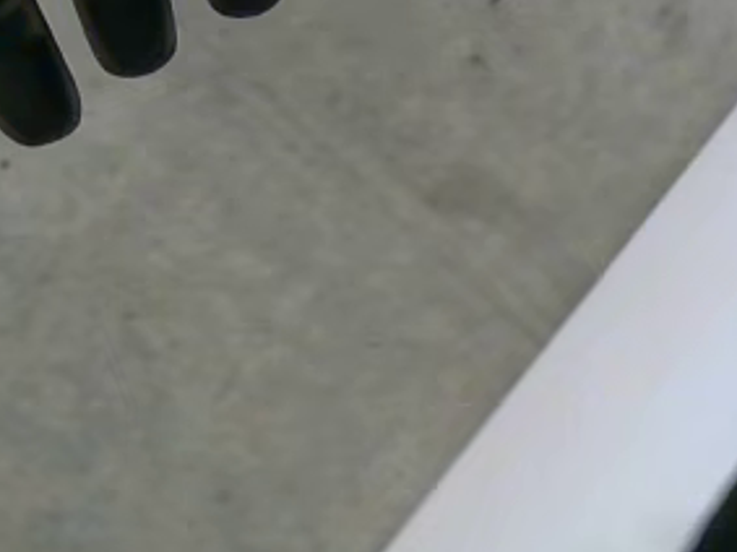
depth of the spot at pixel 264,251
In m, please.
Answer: Roughly 0.624 m from the viewpoint.
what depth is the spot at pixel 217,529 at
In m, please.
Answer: Looks like 0.616 m.
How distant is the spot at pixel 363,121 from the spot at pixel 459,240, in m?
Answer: About 0.095 m.
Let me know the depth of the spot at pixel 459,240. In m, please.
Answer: It's 0.650 m away.
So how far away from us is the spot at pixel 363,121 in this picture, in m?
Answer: Maybe 0.638 m.
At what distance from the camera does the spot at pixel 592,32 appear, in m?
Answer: It's roughly 0.669 m from the lens.
